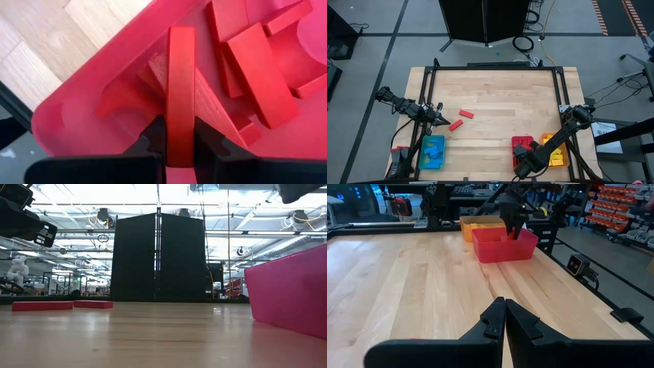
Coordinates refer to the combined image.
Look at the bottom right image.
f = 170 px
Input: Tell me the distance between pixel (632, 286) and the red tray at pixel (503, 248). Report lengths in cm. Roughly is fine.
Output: I'd say 215 cm.
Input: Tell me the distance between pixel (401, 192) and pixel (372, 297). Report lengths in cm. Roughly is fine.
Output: I'd say 102 cm.
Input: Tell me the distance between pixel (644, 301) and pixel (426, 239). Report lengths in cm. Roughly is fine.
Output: I'd say 214 cm.
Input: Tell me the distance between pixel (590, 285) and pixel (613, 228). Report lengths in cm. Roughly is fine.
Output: I'd say 364 cm.
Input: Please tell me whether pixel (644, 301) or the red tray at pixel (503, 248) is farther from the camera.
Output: Pixel (644, 301) is further.
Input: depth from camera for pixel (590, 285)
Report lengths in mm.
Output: 408 mm, roughly.
